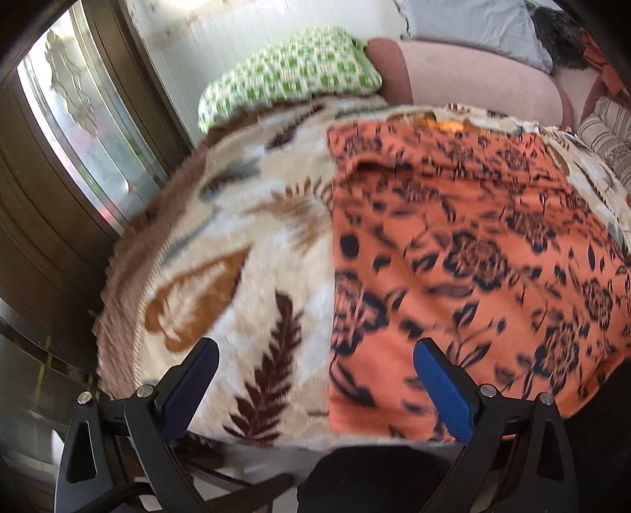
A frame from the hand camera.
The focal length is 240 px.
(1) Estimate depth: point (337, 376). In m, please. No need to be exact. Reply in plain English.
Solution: Point (337, 376) is at a depth of 0.18 m.
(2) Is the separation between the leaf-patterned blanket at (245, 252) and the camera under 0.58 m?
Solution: yes
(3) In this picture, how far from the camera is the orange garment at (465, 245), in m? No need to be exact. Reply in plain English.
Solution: Along the camera's viewing axis, the orange garment at (465, 245) is 0.20 m out.
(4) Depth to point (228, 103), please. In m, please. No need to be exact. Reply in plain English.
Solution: In this image, the depth of point (228, 103) is roughly 0.51 m.
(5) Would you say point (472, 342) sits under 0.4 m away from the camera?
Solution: yes
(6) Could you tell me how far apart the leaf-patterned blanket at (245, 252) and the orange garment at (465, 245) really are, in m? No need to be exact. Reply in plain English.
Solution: Measured in 3D, the distance from the leaf-patterned blanket at (245, 252) to the orange garment at (465, 245) is 0.25 m.
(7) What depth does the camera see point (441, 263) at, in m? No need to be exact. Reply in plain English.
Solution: Measured from the camera, point (441, 263) is 0.20 m away.
